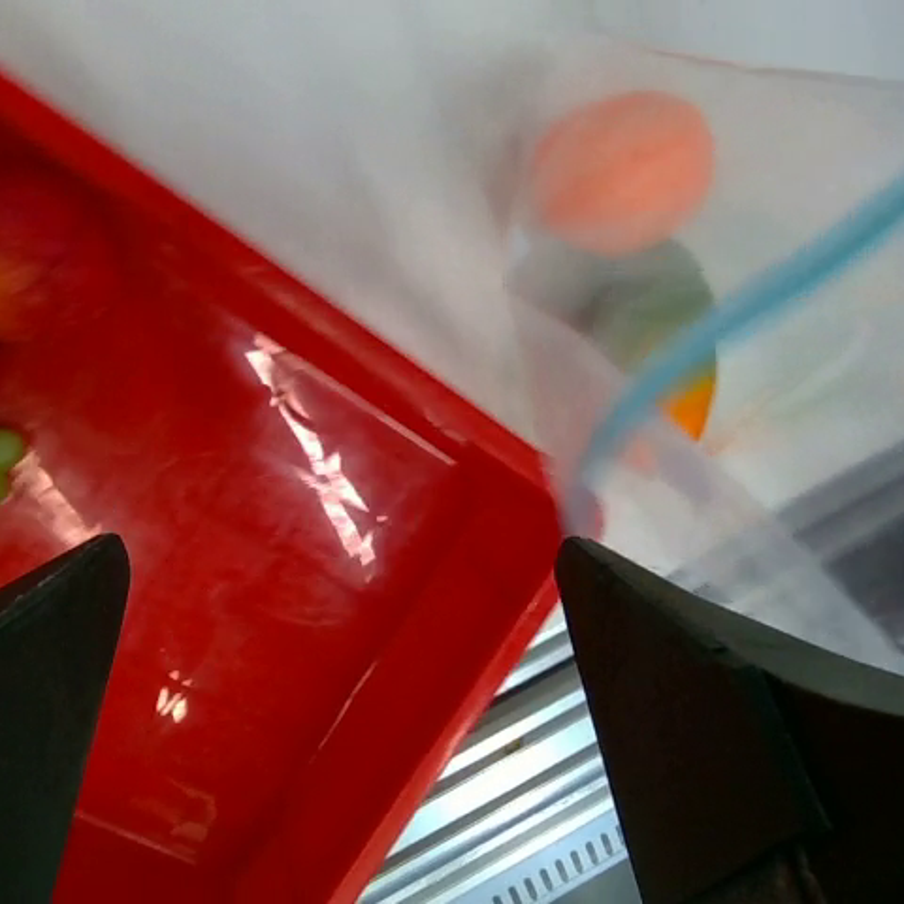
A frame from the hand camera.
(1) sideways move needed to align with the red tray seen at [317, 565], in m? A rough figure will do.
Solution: About 0.02 m to the left, I think.
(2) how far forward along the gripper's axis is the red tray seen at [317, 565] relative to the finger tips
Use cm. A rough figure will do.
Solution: The red tray seen at [317, 565] is 12 cm ahead.
